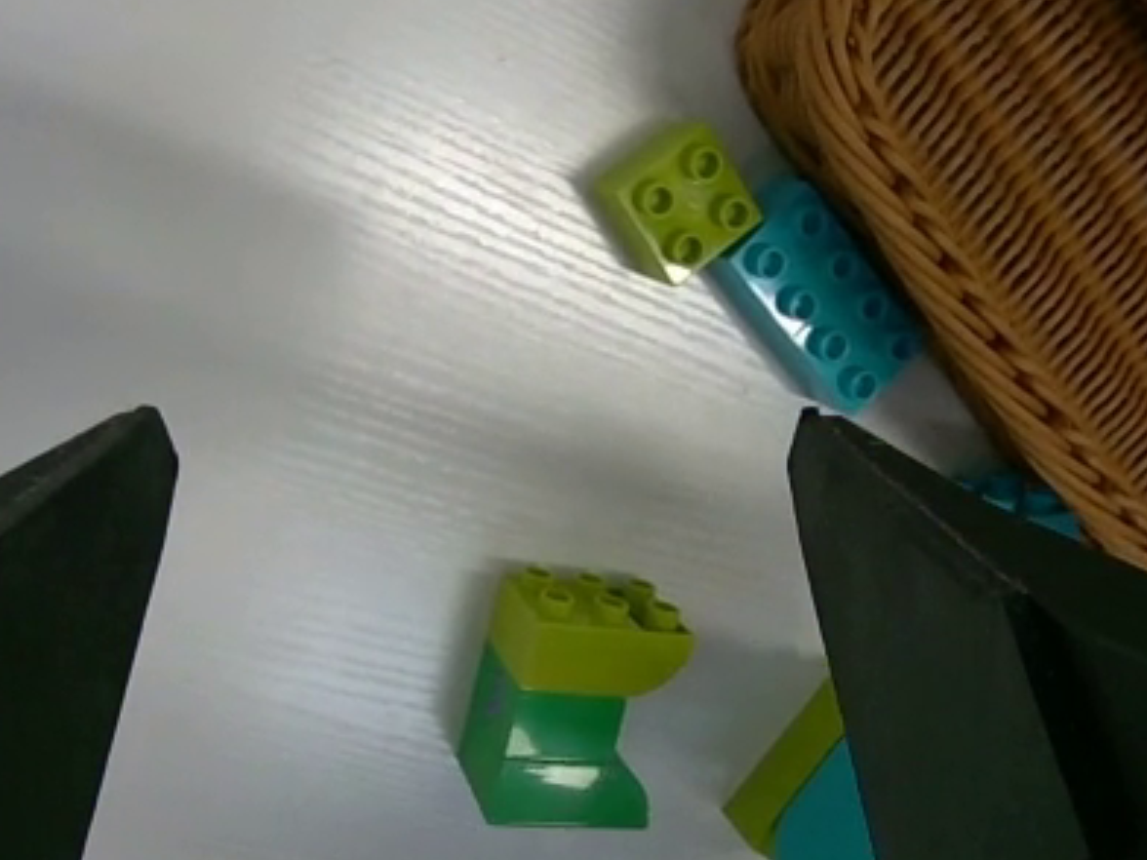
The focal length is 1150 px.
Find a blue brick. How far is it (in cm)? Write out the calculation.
Pixel: (800, 279)
Endpoints: (762, 338), (863, 258)
Span in pixels = sqrt((863 - 762)^2 + (338 - 258)^2) = 129 px
Actual span ≈ 3.5 cm
Depth = focal length * actual span / span in pixels = 1150 * 3.5 / 129 = 31.2 cm
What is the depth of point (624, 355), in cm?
32.2
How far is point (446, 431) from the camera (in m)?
0.309
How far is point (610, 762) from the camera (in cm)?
30.6
